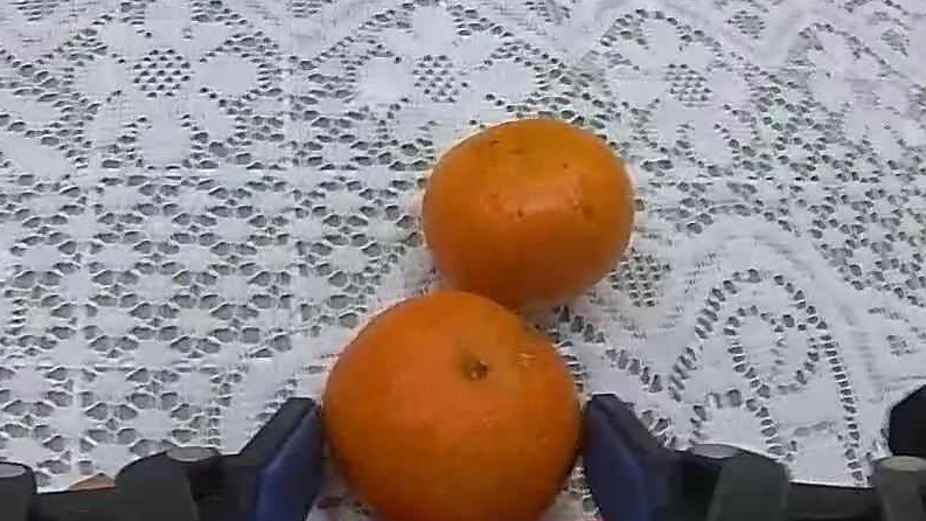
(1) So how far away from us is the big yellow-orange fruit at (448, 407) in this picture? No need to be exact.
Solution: ~14 centimetres
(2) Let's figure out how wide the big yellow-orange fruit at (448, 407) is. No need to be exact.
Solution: ~5 centimetres
